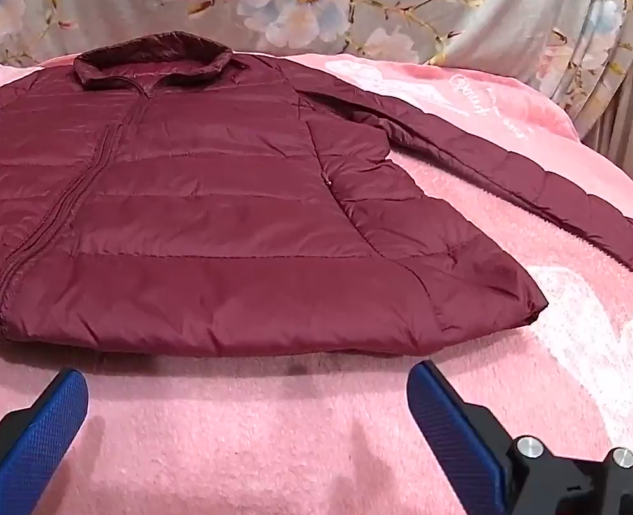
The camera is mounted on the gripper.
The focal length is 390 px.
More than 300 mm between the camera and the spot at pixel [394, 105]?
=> yes
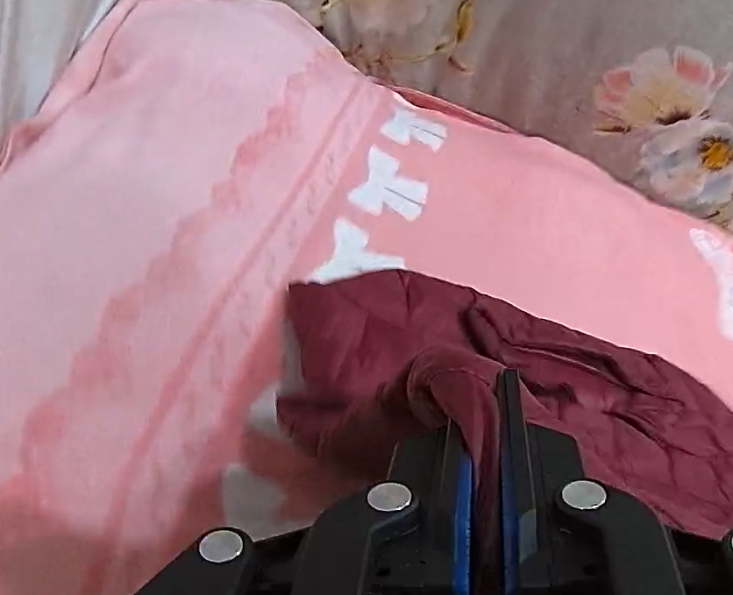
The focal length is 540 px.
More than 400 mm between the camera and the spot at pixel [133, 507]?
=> no
